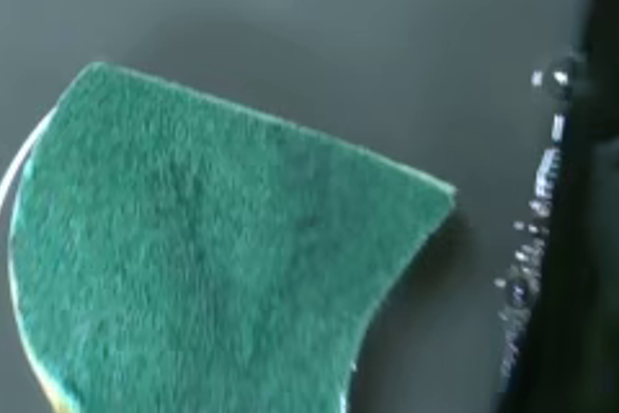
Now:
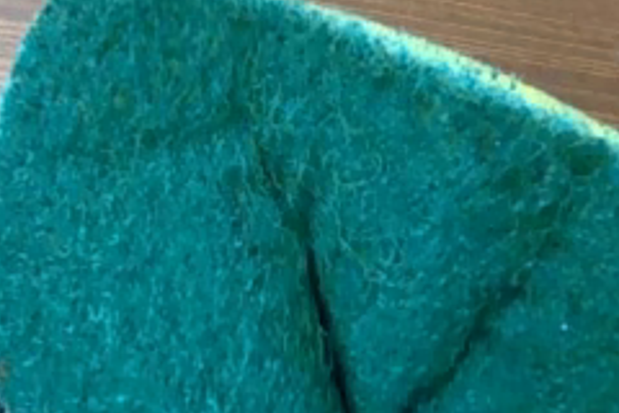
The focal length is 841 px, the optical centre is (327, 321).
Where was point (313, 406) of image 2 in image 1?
moved
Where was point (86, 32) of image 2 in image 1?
moved
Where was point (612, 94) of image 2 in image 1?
out of view
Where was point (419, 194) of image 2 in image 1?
moved
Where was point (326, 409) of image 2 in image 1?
moved
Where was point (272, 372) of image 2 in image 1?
moved
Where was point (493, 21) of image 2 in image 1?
out of view
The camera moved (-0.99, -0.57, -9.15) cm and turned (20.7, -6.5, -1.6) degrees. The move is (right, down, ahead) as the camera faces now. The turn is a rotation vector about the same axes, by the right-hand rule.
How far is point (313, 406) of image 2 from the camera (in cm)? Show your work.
In image 1: it moved, so can't triangulate
Depth by eye ≈ 7.4 cm
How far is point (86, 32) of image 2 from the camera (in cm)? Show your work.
In image 1: it moved, so can't triangulate
Depth by eye ≈ 6.6 cm
